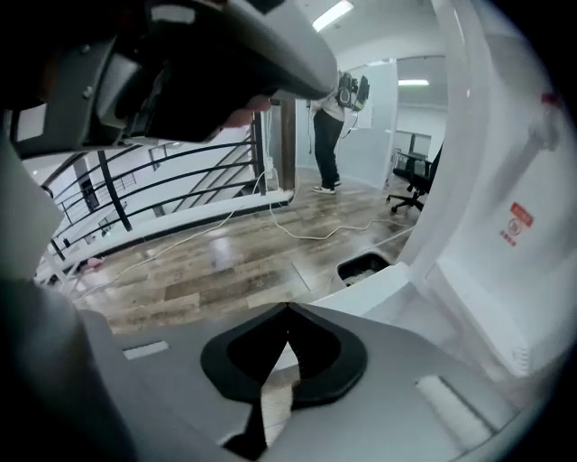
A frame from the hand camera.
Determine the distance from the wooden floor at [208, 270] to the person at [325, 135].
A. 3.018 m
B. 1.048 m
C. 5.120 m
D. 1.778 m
D
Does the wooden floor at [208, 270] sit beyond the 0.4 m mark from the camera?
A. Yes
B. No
A
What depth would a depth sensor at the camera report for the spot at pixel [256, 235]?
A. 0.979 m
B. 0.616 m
A
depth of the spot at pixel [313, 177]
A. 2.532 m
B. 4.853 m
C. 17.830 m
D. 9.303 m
A
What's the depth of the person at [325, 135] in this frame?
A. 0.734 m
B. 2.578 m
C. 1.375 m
C
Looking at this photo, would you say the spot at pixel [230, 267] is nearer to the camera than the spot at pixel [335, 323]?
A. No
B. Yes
A
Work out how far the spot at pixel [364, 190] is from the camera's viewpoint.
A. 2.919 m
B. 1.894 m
B
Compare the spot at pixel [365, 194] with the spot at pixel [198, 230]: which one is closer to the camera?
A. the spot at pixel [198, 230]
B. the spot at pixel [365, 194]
A
